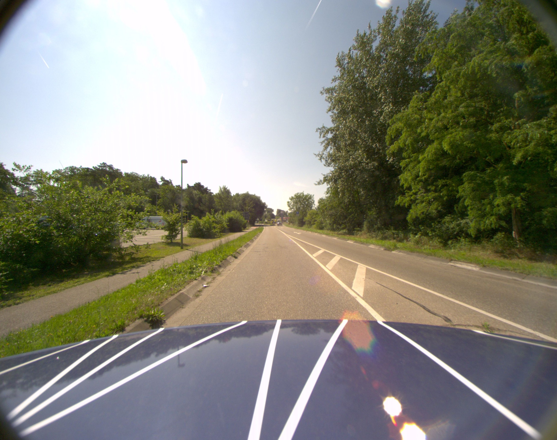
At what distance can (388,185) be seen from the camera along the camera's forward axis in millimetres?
20040

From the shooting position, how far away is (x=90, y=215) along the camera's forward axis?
8961mm

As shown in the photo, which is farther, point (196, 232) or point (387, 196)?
point (196, 232)

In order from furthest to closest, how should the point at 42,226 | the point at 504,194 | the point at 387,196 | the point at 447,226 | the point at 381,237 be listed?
the point at 387,196 → the point at 381,237 → the point at 447,226 → the point at 42,226 → the point at 504,194

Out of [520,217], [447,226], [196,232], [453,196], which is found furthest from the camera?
[196,232]

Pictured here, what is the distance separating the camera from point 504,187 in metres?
7.32

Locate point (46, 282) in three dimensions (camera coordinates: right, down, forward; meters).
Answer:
(-7.94, 2.07, 6.68)

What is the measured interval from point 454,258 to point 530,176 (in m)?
3.89

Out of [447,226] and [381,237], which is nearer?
[447,226]

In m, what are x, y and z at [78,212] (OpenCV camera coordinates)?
(-8.60, -0.40, 8.38)

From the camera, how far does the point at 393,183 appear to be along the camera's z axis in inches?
716

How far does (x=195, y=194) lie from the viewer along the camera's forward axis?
2977 inches

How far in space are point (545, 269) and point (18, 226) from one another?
1650 centimetres

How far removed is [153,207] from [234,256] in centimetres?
6383

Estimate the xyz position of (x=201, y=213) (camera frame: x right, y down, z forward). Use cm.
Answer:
(-2753, -297, 6897)

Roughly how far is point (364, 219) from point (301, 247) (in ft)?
41.0

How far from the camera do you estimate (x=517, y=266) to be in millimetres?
6618

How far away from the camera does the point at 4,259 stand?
245 inches

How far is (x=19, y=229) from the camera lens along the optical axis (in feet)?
20.6

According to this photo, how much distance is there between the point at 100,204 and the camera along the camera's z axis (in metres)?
9.73

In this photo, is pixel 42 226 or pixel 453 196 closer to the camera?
pixel 42 226

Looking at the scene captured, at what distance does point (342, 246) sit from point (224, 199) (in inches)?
2711

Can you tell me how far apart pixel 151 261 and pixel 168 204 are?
6138 cm
